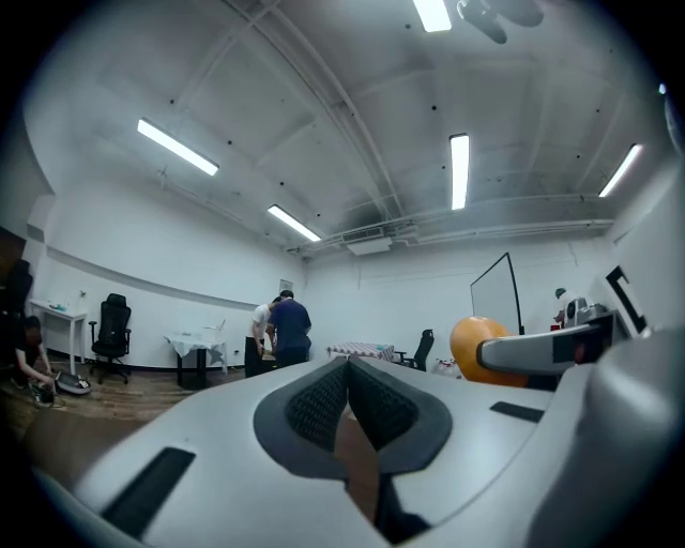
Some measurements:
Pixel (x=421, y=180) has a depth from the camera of 102.4 in.
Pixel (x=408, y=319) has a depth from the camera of 136.2 in.
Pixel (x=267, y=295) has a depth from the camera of 155.7 in.
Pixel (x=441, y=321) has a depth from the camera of 122.6 in.
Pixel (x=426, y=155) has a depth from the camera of 82.9 in.
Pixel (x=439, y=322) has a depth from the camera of 123.3 in.
